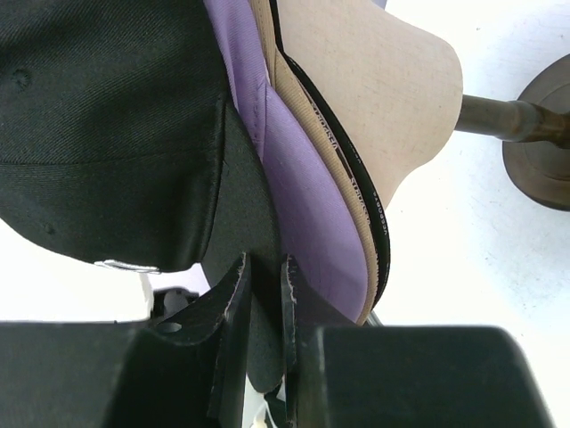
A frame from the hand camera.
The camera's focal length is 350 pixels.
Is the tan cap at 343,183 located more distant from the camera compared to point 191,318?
Yes.
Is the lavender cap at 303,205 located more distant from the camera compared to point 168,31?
Yes.
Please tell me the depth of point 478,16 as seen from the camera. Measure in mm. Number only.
447
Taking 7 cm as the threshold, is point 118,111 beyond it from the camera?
Yes.
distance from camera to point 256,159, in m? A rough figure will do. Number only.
0.13
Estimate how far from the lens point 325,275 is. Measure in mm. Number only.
158
